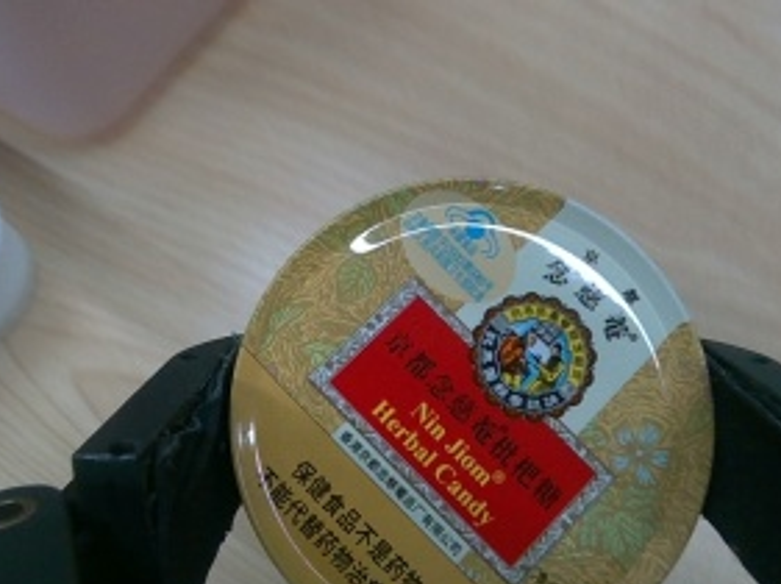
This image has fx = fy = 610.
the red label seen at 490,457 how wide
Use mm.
13
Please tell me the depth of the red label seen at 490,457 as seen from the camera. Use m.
0.079
